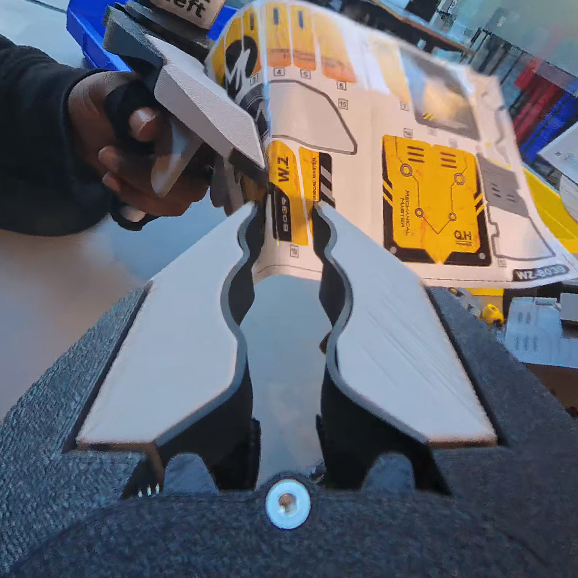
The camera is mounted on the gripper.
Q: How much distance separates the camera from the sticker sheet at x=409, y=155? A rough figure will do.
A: 16 cm
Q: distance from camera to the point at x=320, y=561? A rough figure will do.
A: 5 cm
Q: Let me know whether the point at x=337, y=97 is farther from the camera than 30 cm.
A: no
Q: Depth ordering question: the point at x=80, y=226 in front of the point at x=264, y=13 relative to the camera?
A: no
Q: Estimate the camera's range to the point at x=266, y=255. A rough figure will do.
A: 13 cm
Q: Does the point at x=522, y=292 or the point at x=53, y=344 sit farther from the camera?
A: the point at x=53, y=344
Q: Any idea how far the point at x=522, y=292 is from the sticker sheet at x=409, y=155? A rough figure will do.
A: 8 cm
